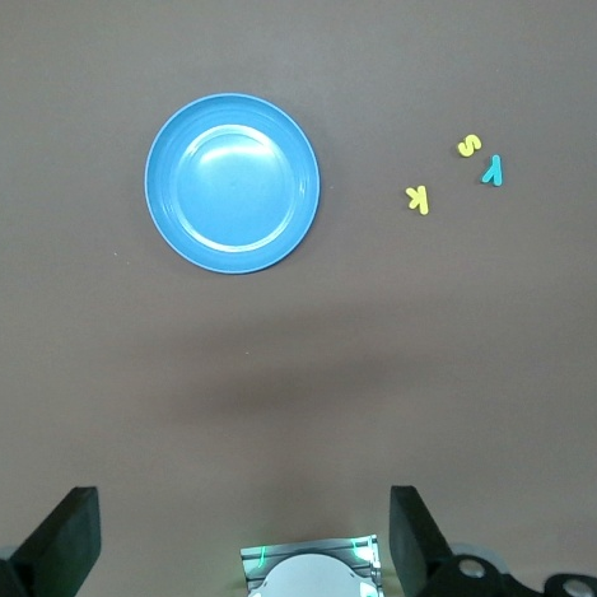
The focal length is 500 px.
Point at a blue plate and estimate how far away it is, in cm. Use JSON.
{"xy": [232, 168], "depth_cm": 56.6}
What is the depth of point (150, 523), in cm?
68.6
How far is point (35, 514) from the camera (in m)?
0.684
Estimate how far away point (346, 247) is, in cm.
59.2
